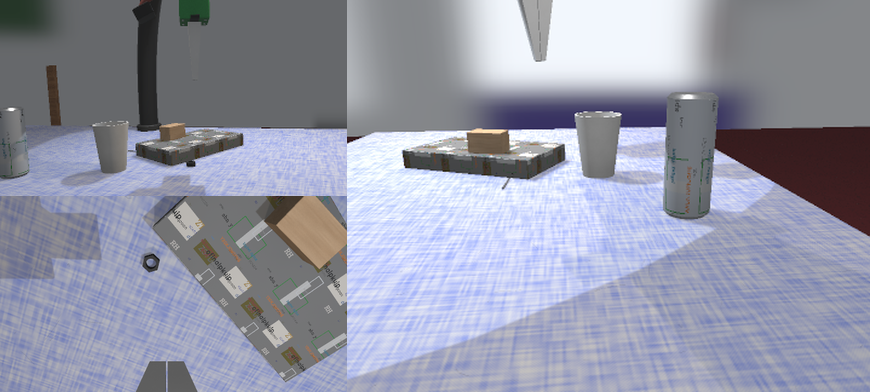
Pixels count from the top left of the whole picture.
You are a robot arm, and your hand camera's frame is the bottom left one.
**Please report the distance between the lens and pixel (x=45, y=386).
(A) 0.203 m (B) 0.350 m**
B

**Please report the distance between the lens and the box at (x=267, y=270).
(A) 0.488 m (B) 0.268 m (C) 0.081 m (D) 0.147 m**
B

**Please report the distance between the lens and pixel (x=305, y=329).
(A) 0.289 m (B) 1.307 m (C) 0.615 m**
A

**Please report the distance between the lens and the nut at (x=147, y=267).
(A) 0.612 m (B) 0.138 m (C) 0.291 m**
C

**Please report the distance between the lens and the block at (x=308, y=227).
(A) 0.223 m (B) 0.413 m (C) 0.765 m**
A

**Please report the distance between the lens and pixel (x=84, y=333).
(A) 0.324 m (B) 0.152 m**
A

